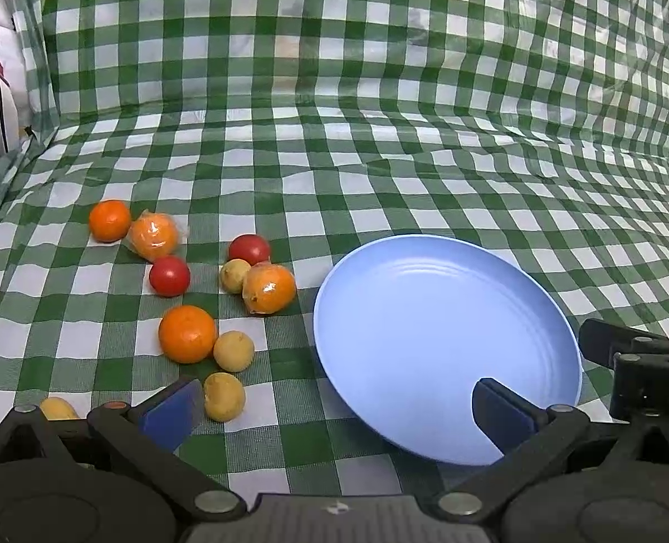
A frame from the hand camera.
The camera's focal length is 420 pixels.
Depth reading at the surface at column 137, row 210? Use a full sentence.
The range from the camera to the surface at column 137, row 210 is 35.8cm.
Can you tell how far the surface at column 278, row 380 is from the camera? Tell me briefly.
The surface at column 278, row 380 sits 25.8cm from the camera.
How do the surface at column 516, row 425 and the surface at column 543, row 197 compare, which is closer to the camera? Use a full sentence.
Of the surface at column 516, row 425 and the surface at column 543, row 197, the camera is closer to the surface at column 516, row 425.
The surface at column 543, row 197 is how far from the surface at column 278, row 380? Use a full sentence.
The distance of the surface at column 278, row 380 from the surface at column 543, row 197 is about 40.2cm.
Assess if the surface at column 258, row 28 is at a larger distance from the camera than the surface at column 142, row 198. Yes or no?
Yes.
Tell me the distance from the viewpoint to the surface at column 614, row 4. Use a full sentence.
The picture puts the surface at column 614, row 4 at a depth of 52.0cm.
